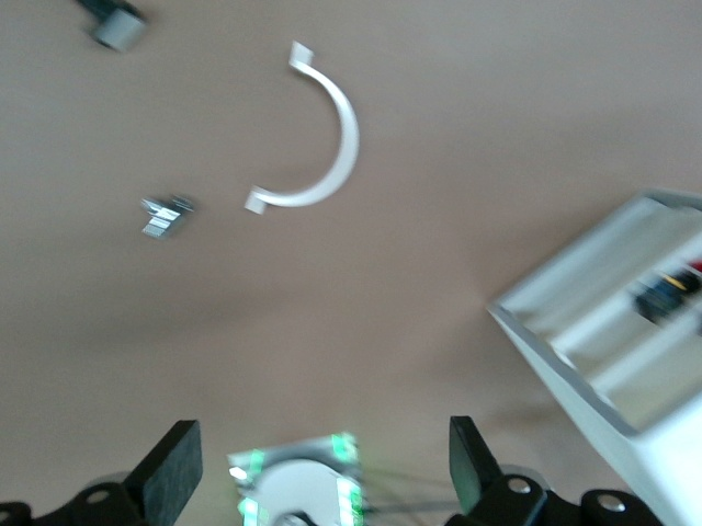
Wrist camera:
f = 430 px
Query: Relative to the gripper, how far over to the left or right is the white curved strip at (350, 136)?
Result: 5 mm to the right
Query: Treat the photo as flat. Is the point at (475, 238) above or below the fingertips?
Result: above
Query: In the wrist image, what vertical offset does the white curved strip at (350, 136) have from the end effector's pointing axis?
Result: 188 mm up
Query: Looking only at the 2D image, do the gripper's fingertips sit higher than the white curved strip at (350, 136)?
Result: no
